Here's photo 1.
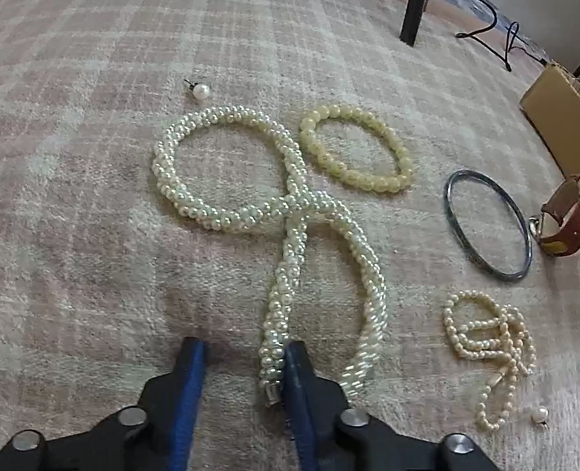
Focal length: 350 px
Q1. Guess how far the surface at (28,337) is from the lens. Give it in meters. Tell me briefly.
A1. Estimated at 0.093 metres.

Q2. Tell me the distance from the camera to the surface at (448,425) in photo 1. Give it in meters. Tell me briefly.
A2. Maybe 0.121 metres.

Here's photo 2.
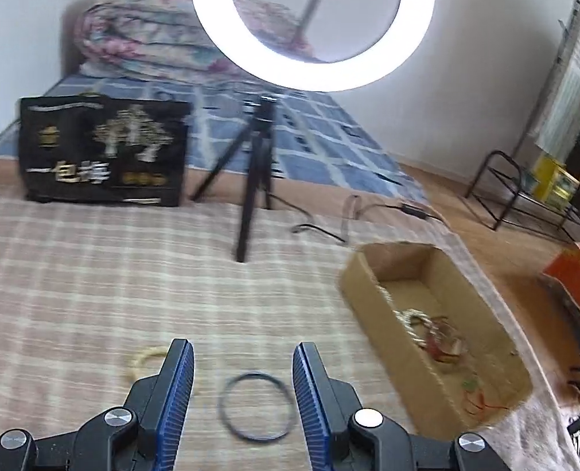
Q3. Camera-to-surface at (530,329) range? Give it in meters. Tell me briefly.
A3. 1.158 metres from the camera.

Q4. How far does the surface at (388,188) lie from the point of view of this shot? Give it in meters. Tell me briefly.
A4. I'd estimate 0.822 metres.

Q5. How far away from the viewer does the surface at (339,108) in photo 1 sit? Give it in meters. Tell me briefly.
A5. Its depth is about 0.188 metres.

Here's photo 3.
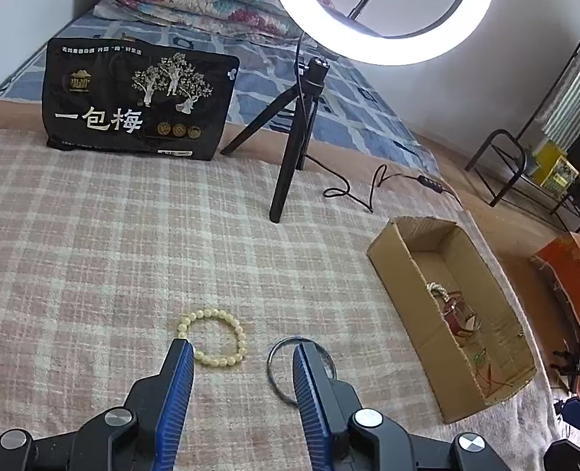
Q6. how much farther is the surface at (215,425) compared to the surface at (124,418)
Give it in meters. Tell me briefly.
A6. by 0.183 metres

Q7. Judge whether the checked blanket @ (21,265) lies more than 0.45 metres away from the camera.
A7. No.

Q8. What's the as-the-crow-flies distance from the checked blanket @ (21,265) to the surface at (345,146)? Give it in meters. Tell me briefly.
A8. Roughly 0.620 metres in a straight line.

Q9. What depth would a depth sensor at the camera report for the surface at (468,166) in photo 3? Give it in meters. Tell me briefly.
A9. The depth is 2.006 metres.

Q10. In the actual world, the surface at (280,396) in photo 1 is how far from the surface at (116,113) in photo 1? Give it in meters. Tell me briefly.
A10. About 0.144 metres apart.

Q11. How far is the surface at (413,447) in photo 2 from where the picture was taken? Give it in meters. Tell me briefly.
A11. About 0.071 metres.

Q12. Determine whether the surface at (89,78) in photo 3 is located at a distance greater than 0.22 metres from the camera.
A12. Yes.

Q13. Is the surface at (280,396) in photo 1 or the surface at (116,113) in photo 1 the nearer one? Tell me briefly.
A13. Looks like the surface at (280,396) in photo 1.

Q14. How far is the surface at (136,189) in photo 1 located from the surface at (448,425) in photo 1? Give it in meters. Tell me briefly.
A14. Estimated: 0.161 metres.

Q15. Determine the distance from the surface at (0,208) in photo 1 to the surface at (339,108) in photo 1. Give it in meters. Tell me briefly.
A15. That's roughly 0.175 metres.

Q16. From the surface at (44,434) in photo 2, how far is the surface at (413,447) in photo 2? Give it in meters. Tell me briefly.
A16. About 0.276 metres.

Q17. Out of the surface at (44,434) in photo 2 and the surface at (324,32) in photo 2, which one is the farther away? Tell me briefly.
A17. The surface at (324,32) in photo 2 is further.

